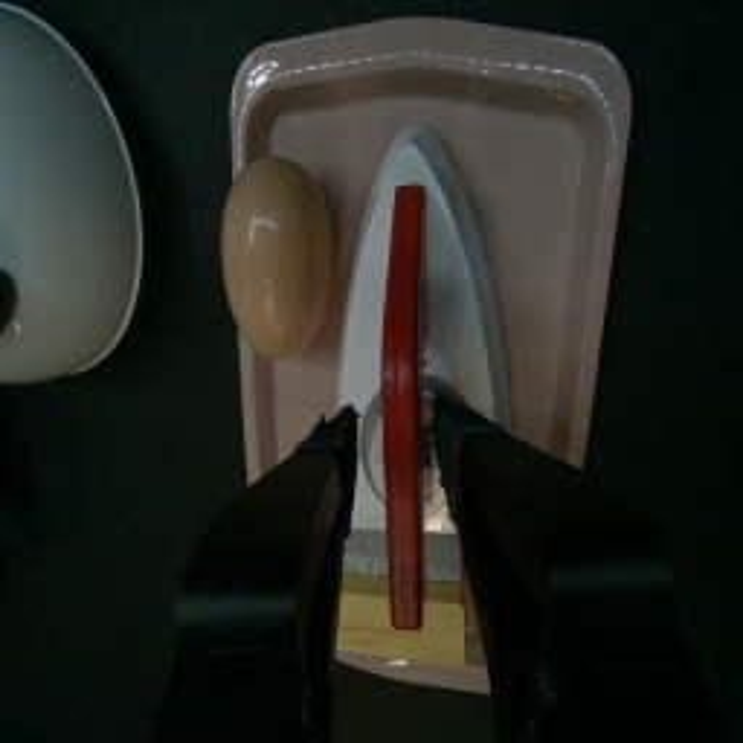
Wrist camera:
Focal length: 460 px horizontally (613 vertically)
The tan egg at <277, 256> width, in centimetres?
4.2
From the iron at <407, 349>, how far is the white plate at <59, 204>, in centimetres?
14.5
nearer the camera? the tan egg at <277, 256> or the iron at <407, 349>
iron
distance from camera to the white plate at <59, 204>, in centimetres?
17.2
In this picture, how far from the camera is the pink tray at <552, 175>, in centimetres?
17.3
